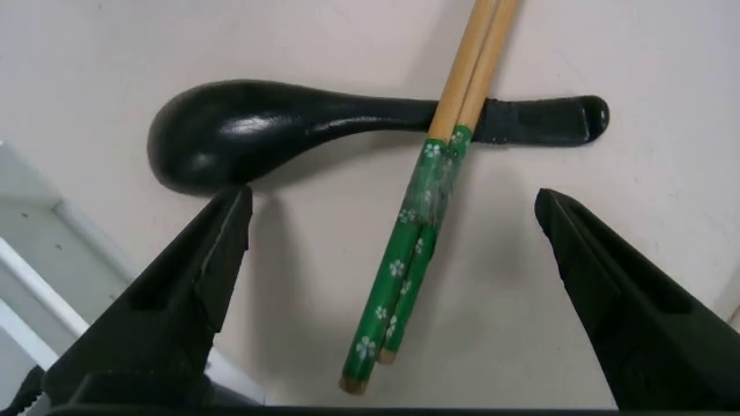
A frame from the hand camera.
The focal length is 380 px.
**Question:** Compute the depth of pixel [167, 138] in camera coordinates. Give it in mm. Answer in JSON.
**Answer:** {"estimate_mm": 138}

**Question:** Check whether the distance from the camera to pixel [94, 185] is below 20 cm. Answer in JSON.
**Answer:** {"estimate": true}

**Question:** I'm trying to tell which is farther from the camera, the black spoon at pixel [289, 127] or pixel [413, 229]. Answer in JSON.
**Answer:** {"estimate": "black spoon at pixel [289, 127]"}

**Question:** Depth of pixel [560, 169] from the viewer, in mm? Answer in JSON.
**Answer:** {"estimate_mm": 166}

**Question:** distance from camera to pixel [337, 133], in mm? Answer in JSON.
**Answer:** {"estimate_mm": 139}

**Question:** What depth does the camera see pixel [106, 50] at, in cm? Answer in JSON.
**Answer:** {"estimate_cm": 16.4}

